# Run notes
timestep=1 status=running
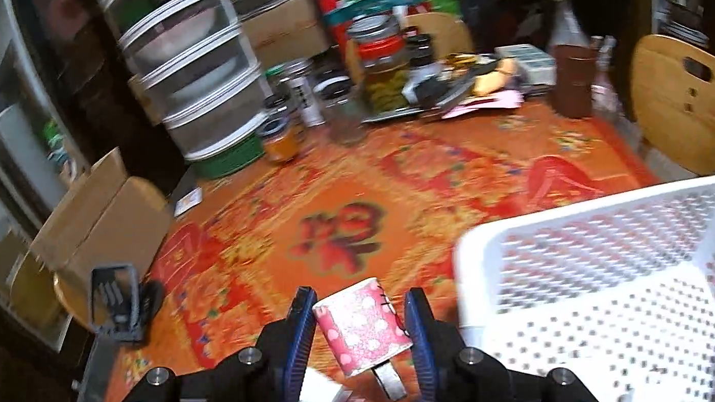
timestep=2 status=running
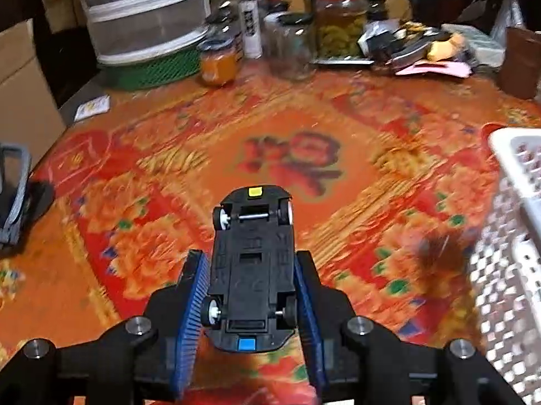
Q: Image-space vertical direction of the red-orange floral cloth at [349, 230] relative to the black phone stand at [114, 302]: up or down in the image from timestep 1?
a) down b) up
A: b
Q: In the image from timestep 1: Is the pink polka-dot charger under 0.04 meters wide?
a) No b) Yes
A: b
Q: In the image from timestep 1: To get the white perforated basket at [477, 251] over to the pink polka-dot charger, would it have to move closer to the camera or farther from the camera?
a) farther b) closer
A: b
